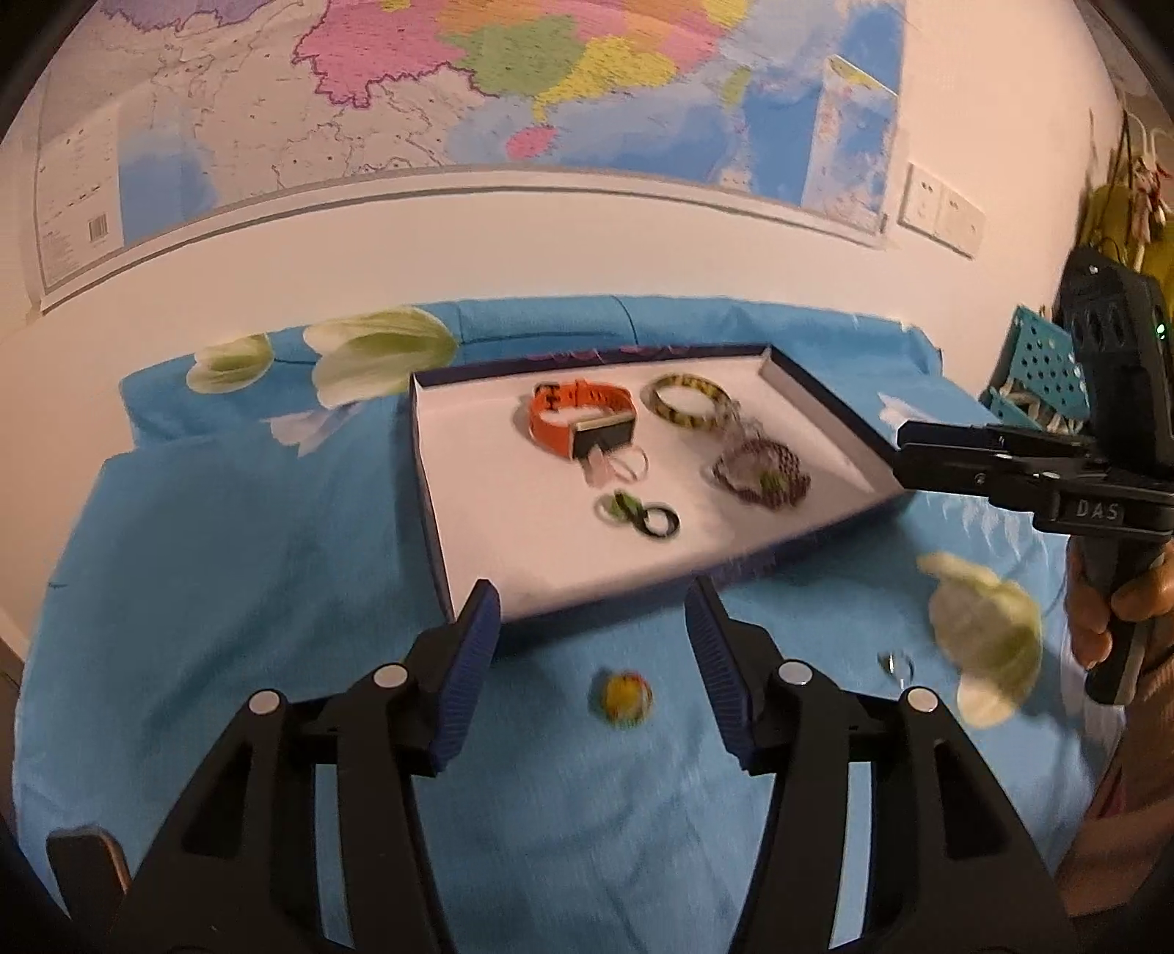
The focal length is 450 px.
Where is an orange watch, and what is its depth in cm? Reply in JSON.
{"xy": [609, 432], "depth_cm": 25.6}
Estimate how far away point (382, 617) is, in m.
0.171
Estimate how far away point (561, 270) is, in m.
0.346
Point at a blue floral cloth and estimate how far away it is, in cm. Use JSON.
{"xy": [250, 551], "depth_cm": 17.9}
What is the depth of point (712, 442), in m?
0.290
